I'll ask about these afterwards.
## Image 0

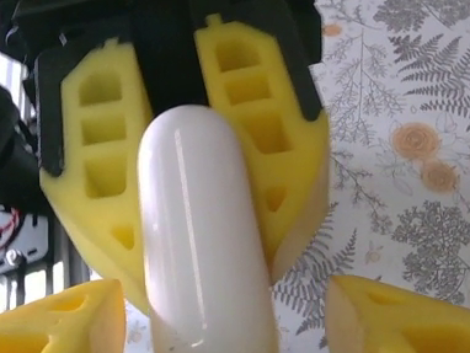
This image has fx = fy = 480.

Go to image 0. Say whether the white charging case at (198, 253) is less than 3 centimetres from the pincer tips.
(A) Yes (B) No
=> A
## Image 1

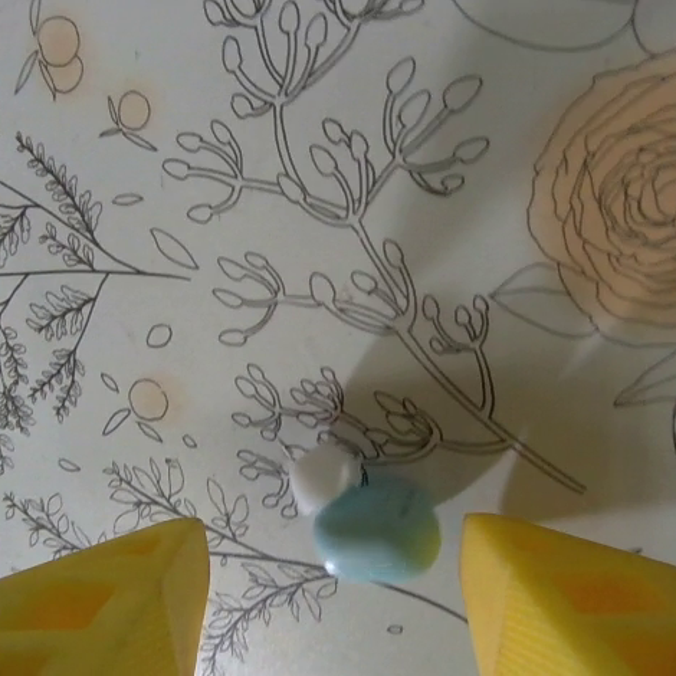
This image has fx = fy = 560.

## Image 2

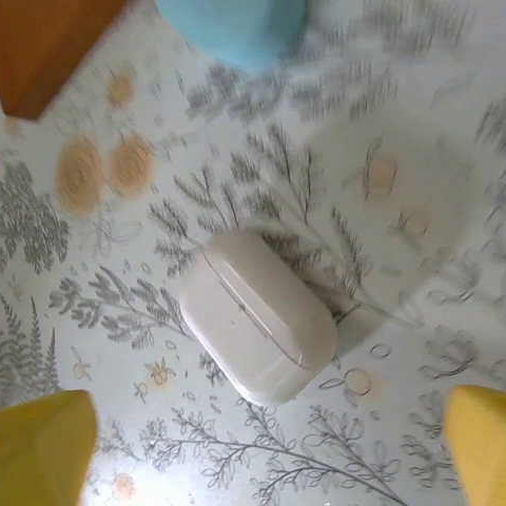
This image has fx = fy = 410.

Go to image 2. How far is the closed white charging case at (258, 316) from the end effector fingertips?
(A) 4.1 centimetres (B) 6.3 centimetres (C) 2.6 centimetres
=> A
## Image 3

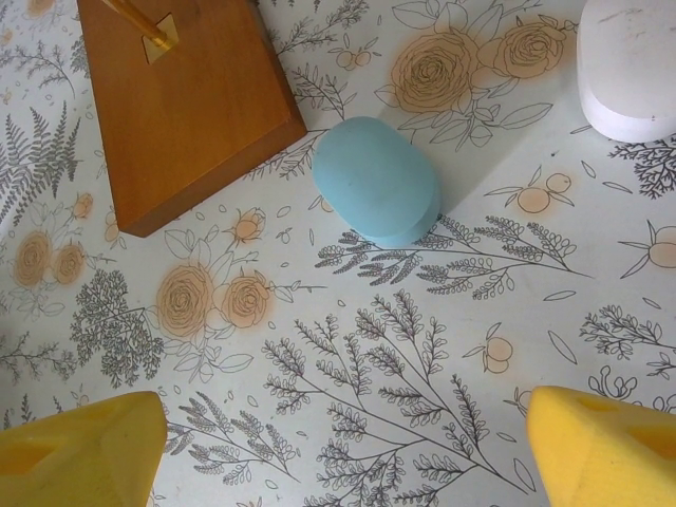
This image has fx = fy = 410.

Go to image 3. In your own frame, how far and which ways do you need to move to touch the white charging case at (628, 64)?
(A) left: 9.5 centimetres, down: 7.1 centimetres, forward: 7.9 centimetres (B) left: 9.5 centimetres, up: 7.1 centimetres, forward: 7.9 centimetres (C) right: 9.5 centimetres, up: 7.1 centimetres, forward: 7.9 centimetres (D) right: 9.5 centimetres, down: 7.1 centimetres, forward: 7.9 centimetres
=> C
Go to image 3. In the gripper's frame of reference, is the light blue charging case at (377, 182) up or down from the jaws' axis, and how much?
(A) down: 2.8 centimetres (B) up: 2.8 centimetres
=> B
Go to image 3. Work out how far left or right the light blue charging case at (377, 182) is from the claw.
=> right: 1.4 centimetres
